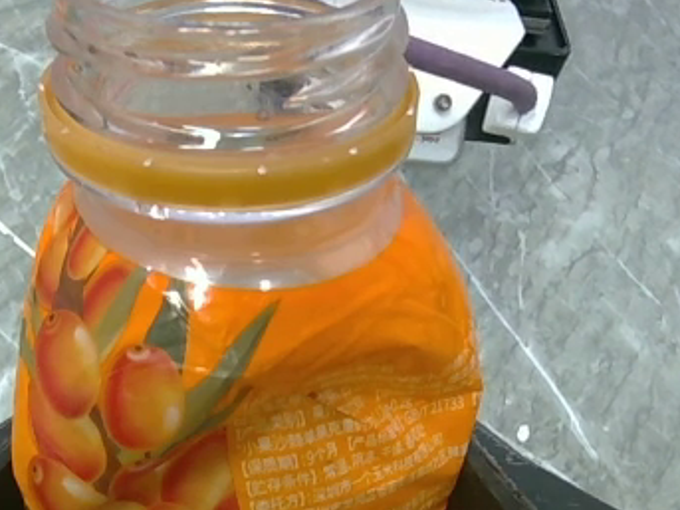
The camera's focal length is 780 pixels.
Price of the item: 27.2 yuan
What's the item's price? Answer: 27.2 yuan
Can you measure the spot at (320, 441) to the squat orange bottle at (240, 437)? Measure in centimetres. Round it. Answer: 1 centimetre.
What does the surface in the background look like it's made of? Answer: It looks like grey marble or a marble-patterned material.
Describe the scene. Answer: An open, clear plastic bottle with an orange label showing fruit and leaves fills much of the view. Behind it, a white and black device with a purple bar rests on a grey surface with white veins.
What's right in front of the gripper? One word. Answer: Bottle
Depth to the spot at (137, 326), please. Measure in centimetres. Round it. Answer: 8 centimetres.
